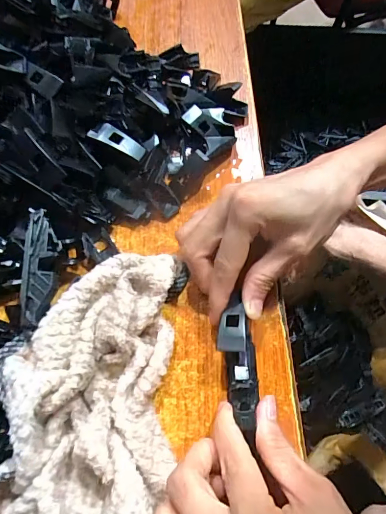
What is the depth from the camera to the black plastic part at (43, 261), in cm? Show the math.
Edges: (42, 209), (32, 328)
True size parallel to the image plane: about 7.8 cm
Size in the image = sqrt((42 - 32)^2 + (328 - 209)^2) = 119 px
Focal length: about 370 px
Distance = focal length * true size / size in the image = 370 * 7.8 / 119 = 24.3 cm
